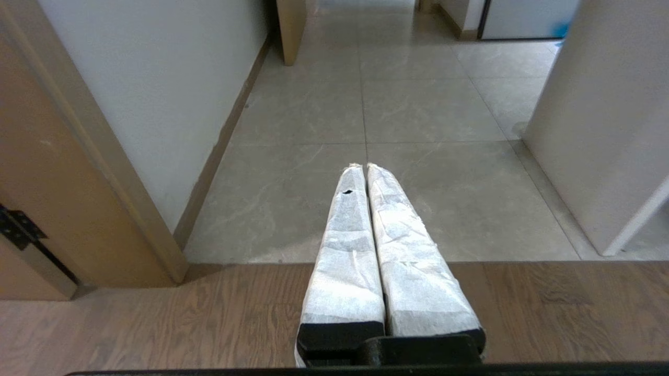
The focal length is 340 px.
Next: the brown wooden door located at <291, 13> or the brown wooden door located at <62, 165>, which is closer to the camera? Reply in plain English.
In this photo, of the brown wooden door located at <291, 13> and the brown wooden door located at <62, 165>, the one closer to the camera is the brown wooden door located at <62, 165>.

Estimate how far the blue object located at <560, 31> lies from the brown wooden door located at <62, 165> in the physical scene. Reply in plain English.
The Euclidean distance from the brown wooden door located at <62, 165> to the blue object located at <560, 31> measures 2740 mm.

